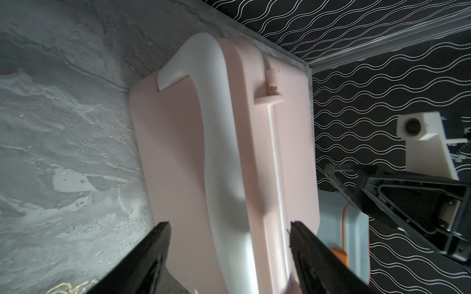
[INFO] wrist-cam gripper alignment to the curved white handle: Left: 1.9 cm; up: 8.3 cm.
[INFO] the curved white handle approach depth from the fingertips: 4.3 cm.
